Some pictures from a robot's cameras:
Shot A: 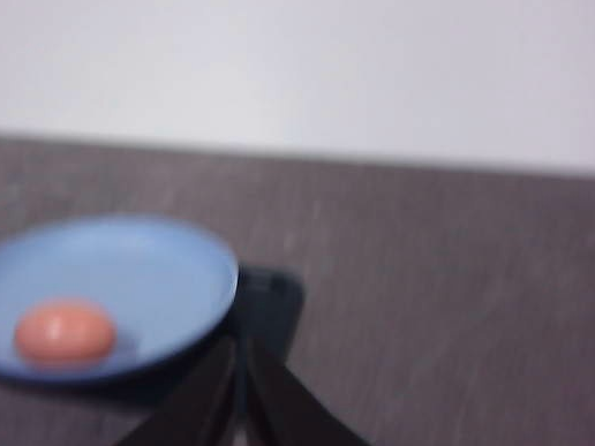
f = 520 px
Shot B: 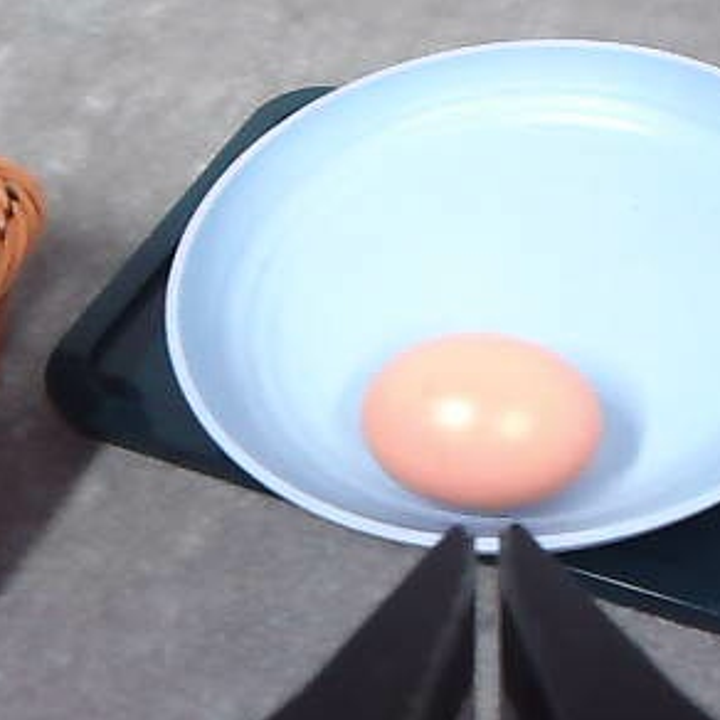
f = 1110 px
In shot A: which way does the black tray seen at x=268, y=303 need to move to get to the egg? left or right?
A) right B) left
B
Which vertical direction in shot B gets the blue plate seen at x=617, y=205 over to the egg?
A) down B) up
A
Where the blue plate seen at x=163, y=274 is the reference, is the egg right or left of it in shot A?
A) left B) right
A
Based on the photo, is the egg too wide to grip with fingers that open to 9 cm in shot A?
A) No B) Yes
A
